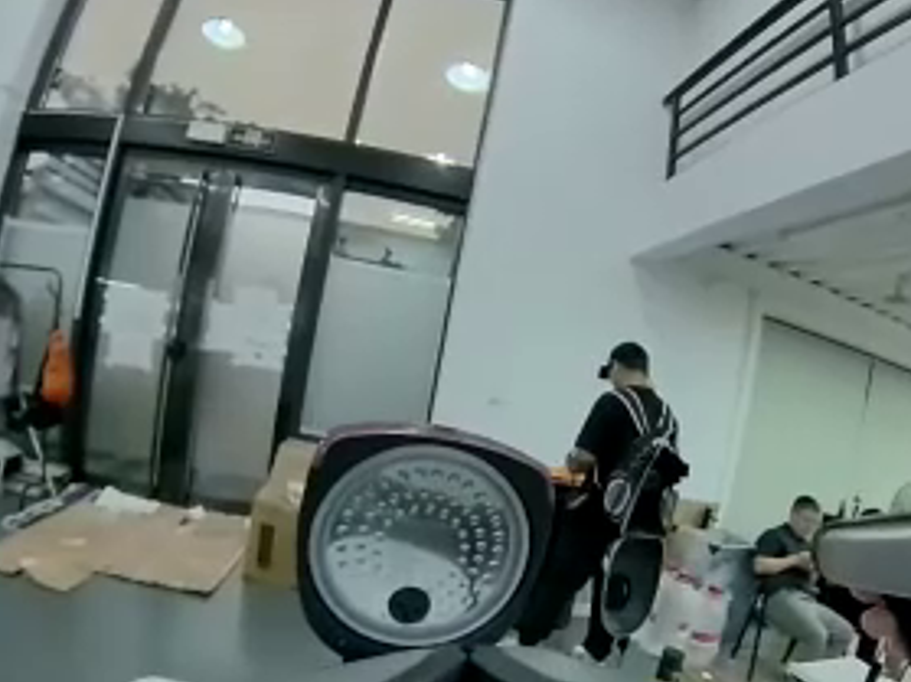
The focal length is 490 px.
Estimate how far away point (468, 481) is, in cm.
50.1
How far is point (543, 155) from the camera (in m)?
3.168
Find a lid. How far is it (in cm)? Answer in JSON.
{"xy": [419, 543], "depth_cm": 50.7}
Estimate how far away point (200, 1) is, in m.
2.892
